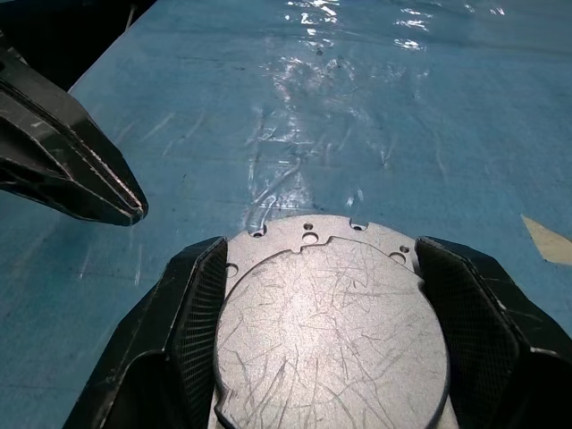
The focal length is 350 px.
Depth estimate for the lid at pixel 330,330, please. Measure in cm. A rough figure will do. Tell me briefly. Somewhere near 8cm.
Depth estimate for the spot at pixel 391,121, please. Measure in cm. A rough figure will do. Tell me briefly. Somewhere near 22cm.
Depth estimate for the spot at pixel 334,259, please. Measure in cm. A rough figure will do. Tell me briefly. Somewhere near 9cm.
Depth estimate for the spot at pixel 393,298, please. Measure in cm. A rough figure will do. Tell me briefly. Somewhere near 9cm.
